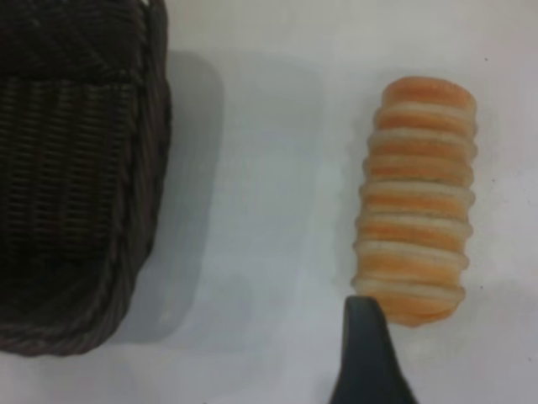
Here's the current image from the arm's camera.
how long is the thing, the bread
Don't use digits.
Fourteen centimetres

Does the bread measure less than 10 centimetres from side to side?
Yes

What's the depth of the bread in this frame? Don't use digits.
Twenty-eight centimetres

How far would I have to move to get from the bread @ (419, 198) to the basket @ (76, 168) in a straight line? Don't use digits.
Twenty-three centimetres

